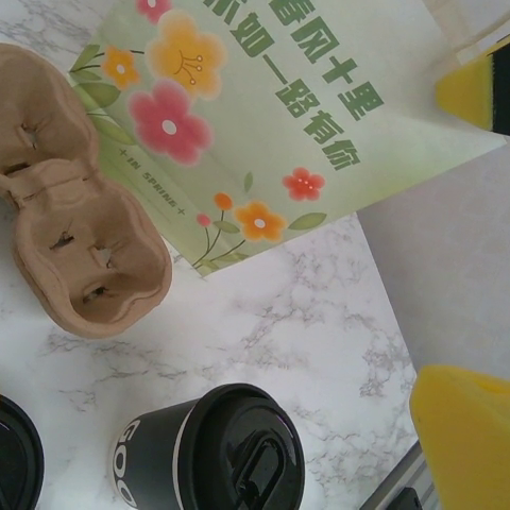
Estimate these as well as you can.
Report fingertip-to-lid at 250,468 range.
approx 150 mm

